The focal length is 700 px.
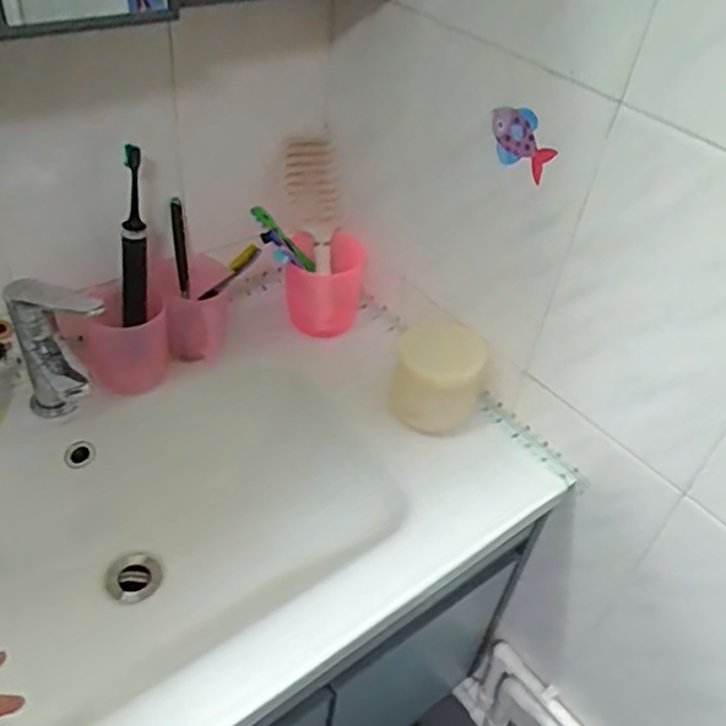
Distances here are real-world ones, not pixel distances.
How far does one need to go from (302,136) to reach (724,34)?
50.1 cm

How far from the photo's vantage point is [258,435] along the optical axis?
0.853 metres

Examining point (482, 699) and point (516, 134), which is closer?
point (516, 134)

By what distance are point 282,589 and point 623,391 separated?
0.399m

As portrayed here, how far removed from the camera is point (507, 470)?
75.8 cm

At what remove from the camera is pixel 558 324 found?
0.692 m

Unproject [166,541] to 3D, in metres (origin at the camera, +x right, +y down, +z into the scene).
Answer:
(-0.229, 0.208, 0.814)

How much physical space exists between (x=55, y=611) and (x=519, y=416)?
541 millimetres

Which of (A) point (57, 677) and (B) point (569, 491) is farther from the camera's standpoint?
(B) point (569, 491)

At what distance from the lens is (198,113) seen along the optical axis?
72.8cm

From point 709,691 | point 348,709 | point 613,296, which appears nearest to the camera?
point 613,296

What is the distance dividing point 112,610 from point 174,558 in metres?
0.086

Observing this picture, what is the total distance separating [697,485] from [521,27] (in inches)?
17.30

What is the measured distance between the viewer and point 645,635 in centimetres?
75.6

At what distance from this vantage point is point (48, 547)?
0.768 m

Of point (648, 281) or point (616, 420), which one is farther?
point (616, 420)

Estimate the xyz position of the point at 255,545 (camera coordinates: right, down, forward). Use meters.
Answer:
(-0.123, 0.209, 0.803)

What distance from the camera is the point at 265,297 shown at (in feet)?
3.148

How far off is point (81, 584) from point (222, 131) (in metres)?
0.527

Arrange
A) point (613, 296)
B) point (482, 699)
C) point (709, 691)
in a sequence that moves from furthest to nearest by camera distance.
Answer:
point (482, 699) > point (709, 691) > point (613, 296)

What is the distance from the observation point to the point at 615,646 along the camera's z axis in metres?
0.793

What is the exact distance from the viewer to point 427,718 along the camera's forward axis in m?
1.085

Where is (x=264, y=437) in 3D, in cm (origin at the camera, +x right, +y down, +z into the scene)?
(-12.0, 9.1, 85.3)
